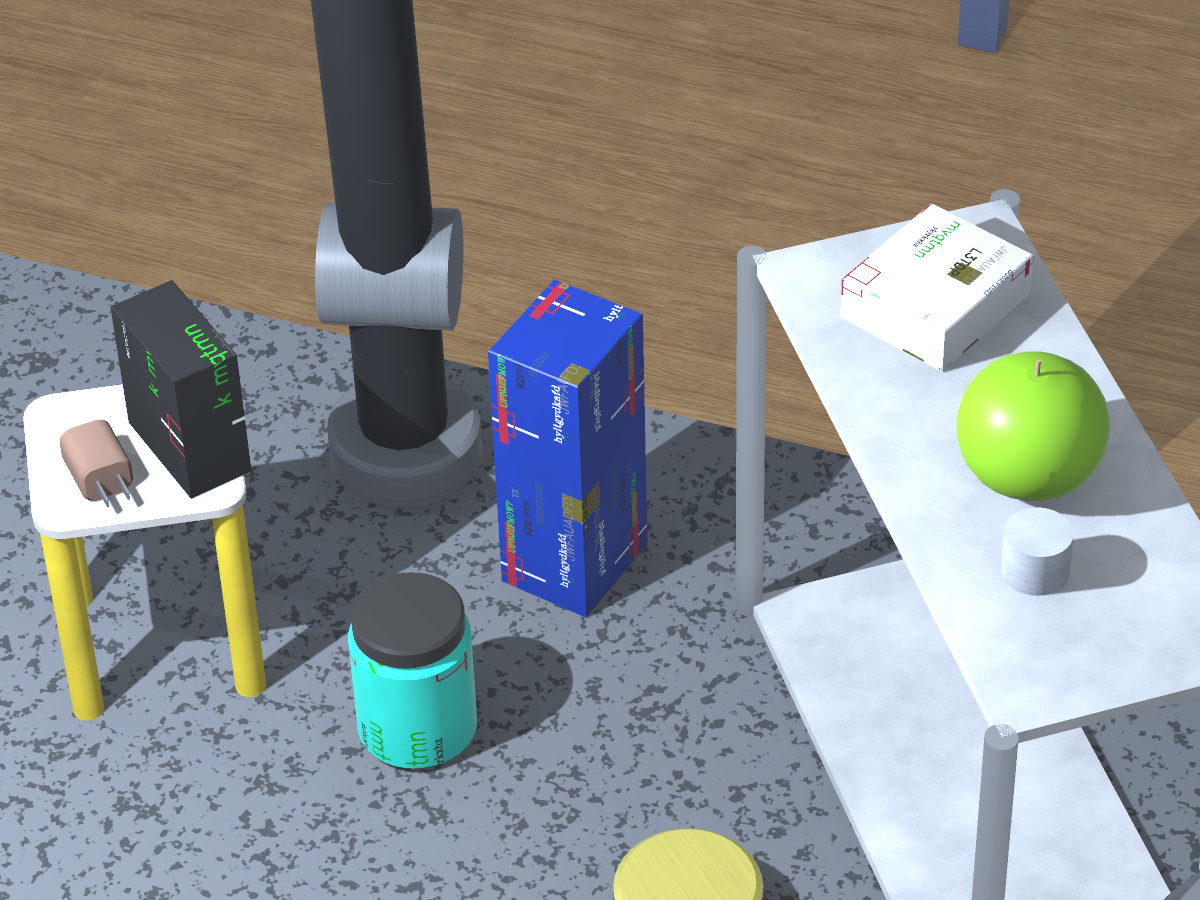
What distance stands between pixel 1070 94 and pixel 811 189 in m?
0.300

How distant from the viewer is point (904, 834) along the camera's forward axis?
211.3 cm

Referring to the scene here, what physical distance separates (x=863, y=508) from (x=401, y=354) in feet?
1.024

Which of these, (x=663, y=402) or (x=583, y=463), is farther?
(x=663, y=402)

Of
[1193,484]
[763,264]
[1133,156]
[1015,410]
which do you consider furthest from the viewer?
[1133,156]

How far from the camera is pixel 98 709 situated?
219.9 cm

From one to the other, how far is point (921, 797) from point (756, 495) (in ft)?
0.674

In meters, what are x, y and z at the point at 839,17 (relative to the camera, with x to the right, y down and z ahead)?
(0.247, -0.446, 3.749)

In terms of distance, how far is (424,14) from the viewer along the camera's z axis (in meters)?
3.768

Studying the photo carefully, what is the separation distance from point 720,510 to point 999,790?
0.537 metres

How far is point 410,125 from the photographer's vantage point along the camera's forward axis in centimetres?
212.5

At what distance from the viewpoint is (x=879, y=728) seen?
2.171 metres

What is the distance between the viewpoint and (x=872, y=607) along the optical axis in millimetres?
2241

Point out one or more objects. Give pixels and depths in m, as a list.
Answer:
- jar (412,670): 2.105 m

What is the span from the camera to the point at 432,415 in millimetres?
2302

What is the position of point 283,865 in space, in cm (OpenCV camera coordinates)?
(-18.4, 24.2, 211.7)

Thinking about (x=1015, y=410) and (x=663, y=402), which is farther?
(x=663, y=402)

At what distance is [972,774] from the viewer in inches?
84.40
